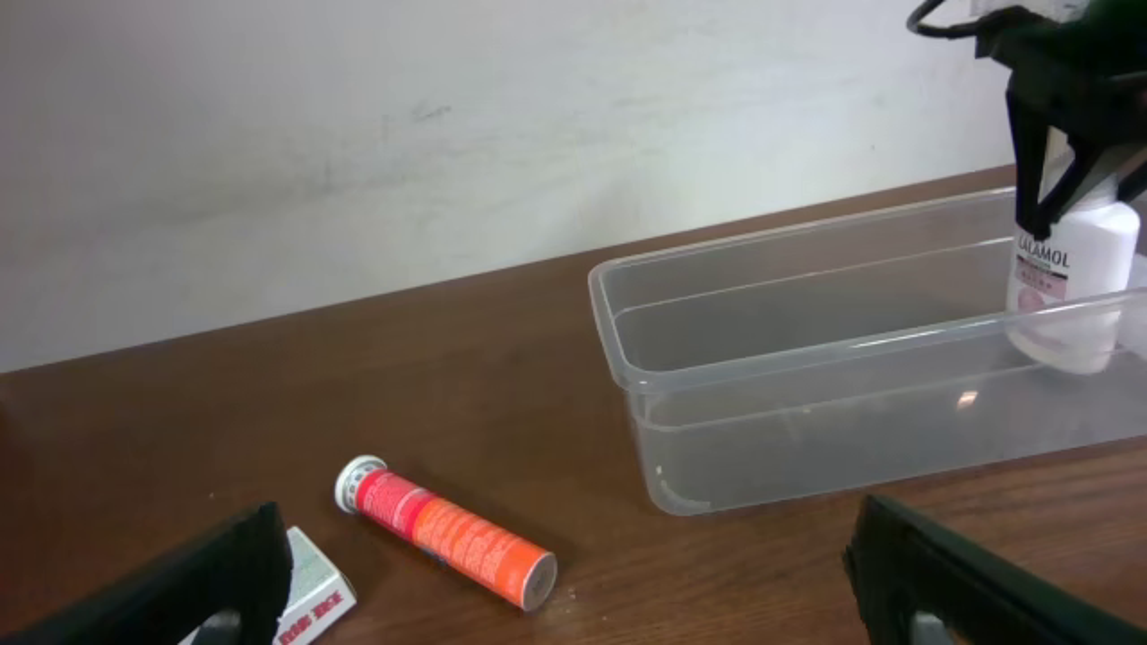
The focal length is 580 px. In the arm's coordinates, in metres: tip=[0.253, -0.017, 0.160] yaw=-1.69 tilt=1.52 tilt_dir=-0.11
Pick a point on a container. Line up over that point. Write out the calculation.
Container: at (821, 369)
Where the gripper would land: below the picture
Gap right in the picture ≈ 0.096 m
Gap up in the picture ≈ 0.145 m
Picture right, in the arm's axes = (cos(yaw), sin(yaw)) = (cos(-1.69), sin(-1.69)) = (-0.119, -0.993)
Picture up, in the arm's axes = (-sin(yaw), cos(yaw)) = (0.993, -0.119)
Move = gap right * picture right + gap up * picture up = 0.096 * (-0.119, -0.993) + 0.145 * (0.993, -0.119) = (0.133, -0.113) m
New position = tip + move = (0.253, -0.017) + (0.133, -0.113) = (0.386, -0.130) m
Distance to move = sqrt(0.133^2 + (-0.113)^2) = 0.175 m
Lined up before the move (within 0.02 m)? 0.175 >= 0.02, so no
